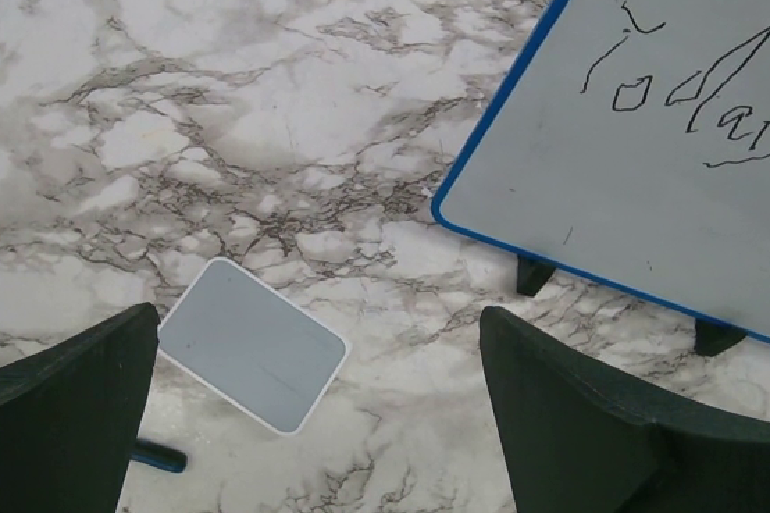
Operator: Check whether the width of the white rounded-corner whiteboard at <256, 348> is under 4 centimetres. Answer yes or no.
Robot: No
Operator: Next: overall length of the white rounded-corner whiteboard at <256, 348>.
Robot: Approximately 10.3 centimetres
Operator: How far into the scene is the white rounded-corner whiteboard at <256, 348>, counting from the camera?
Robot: Approximately 32.4 centimetres
